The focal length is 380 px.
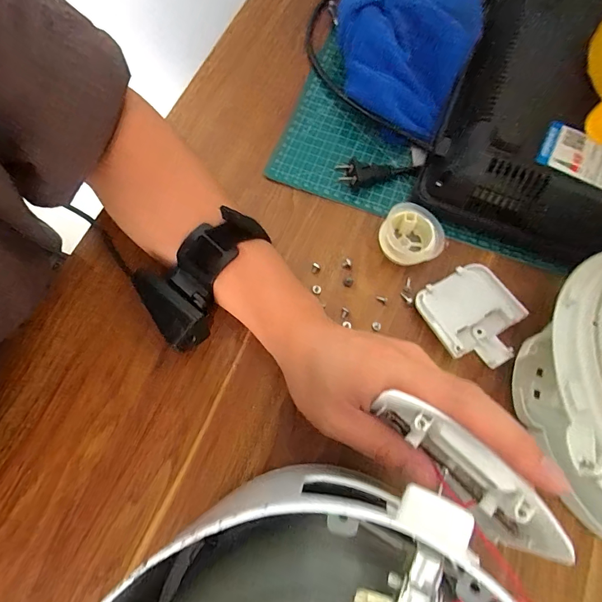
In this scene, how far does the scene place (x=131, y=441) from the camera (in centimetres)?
28.5

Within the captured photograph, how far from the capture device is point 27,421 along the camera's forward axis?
0.939 feet

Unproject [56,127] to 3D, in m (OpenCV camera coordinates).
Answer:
(-0.144, -0.103, 0.222)

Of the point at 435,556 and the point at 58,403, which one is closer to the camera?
the point at 435,556

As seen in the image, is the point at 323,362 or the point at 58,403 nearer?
the point at 323,362

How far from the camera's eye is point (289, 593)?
15.3cm

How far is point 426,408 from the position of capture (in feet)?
0.583

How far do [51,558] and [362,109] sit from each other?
17.40 inches

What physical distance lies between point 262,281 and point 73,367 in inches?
6.83

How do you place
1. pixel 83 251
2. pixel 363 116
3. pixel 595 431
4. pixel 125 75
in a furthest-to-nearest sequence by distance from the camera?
1. pixel 363 116
2. pixel 83 251
3. pixel 125 75
4. pixel 595 431

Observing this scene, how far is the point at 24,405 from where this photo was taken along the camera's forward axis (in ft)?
0.949

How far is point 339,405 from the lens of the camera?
214mm

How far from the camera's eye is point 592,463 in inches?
8.29

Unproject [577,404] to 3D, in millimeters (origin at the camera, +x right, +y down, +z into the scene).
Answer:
(165, 62, 224)

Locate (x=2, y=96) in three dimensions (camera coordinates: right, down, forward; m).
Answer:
(-0.156, -0.107, 0.197)

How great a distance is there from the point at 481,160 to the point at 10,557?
1.482 ft

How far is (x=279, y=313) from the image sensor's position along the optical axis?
0.254 metres

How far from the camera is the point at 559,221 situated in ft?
1.007

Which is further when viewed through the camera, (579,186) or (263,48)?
(263,48)

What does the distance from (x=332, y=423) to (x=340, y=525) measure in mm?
73

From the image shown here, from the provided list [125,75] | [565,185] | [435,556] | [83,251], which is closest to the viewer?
[435,556]

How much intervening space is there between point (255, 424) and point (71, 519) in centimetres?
14.5

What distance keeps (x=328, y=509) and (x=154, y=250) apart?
0.745 ft
